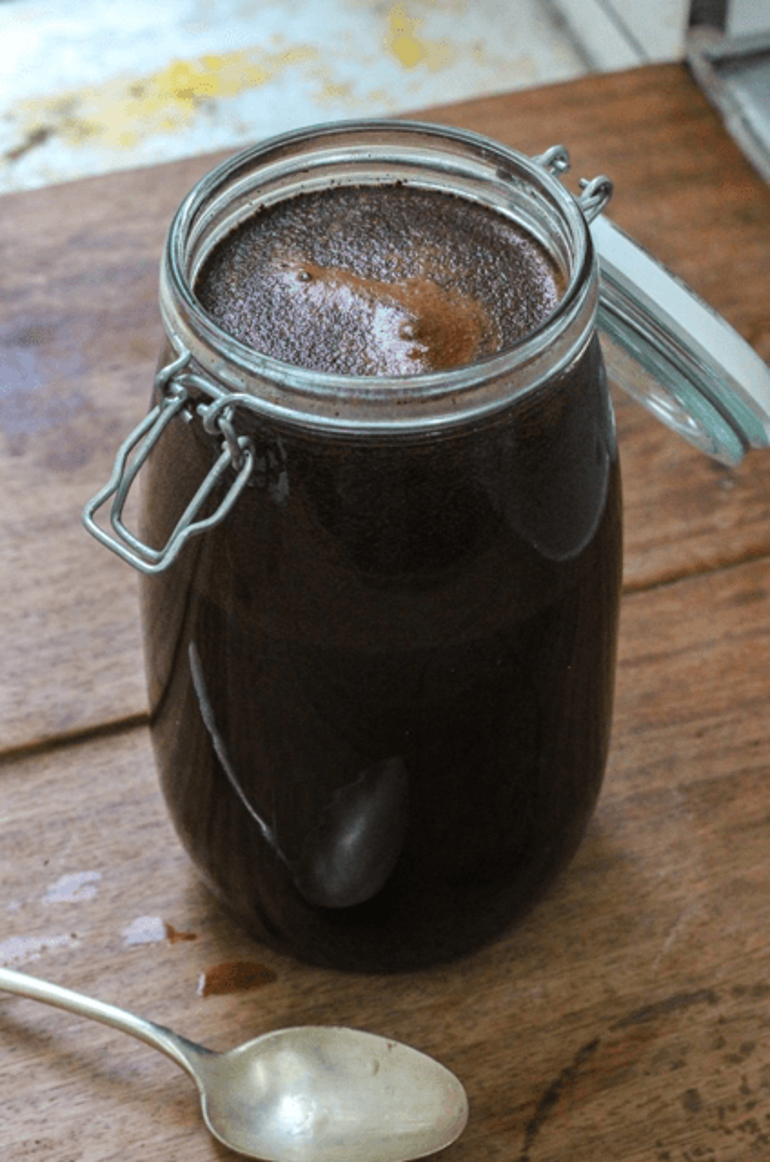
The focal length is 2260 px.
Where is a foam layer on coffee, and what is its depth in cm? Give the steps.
Location: (378, 280)
Edges: (197, 284), (560, 280)
Size in pixels = sqrt((560 - 197)^2 + (284 - 280)^2) = 363 px
Actual size: about 8.9 cm
Distance from the camera = focal length * actual size / size in pixels = 2260 * 8.9 / 363 = 55.4 cm
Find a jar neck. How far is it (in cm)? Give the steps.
Location: (378, 166)
Edges: (160, 278), (592, 267)
Size in pixels = sqrt((592 - 160)^2 + (278 - 267)^2) = 432 px
Actual size: about 10.3 cm
Distance from the camera = focal length * actual size / size in pixels = 2260 * 10.3 / 432 = 53.9 cm
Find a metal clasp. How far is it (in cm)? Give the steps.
Location: (138, 456)
Edges: (128, 561), (204, 382)
Size in pixels = sqrt((204 - 128)^2 + (561 - 382)^2) = 194 px
Actual size: about 4.4 cm
Distance from the camera = focal length * actual size / size in pixels = 2260 * 4.4 / 194 = 51.3 cm
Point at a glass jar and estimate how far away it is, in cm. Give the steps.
Location: (376, 587)
Edges: (376, 965), (384, 122)
Size in pixels = sqrt((384 - 376)^2 + (965 - 122)^2) = 843 px
Actual size: about 20.3 cm
Distance from the camera = focal length * actual size / size in pixels = 2260 * 20.3 / 843 = 54.4 cm
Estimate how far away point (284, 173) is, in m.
0.573
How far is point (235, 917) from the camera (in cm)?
62.5
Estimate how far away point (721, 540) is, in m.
0.730
